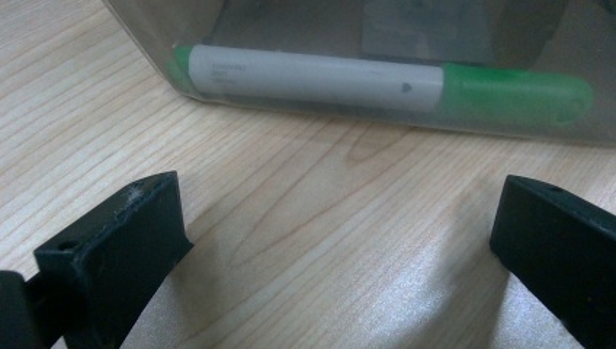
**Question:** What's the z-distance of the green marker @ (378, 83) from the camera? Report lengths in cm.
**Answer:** Relative to the camera, the green marker @ (378, 83) sits at a depth of 10.0 centimetres.

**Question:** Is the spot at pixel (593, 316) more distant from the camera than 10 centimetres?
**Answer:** no

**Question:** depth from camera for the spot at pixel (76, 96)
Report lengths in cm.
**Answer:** From the lens, the spot at pixel (76, 96) is about 11.9 centimetres away.

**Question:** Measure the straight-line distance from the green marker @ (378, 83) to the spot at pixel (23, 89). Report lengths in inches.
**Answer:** The spot at pixel (23, 89) lies at a distance from the green marker @ (378, 83) of about 5.2 inches.

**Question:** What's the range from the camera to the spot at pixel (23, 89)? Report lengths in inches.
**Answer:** The distance from the camera to the spot at pixel (23, 89) is 4.7 inches.

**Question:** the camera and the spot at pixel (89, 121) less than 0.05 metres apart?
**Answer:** no

